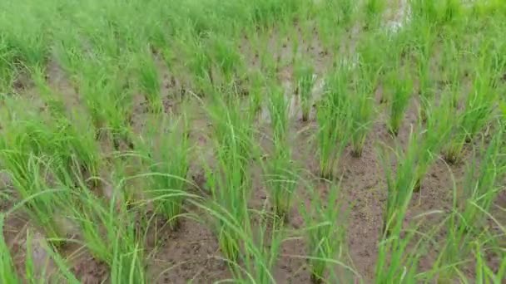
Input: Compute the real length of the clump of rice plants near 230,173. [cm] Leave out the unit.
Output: 43
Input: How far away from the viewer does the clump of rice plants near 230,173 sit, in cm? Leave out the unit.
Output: 149
